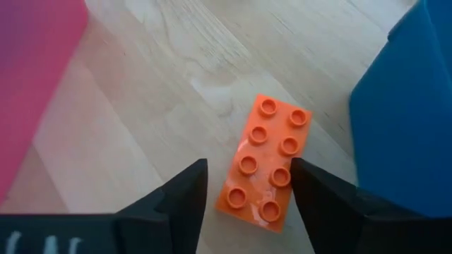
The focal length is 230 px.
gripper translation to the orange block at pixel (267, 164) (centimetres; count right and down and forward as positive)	0.8, -0.3, -0.3
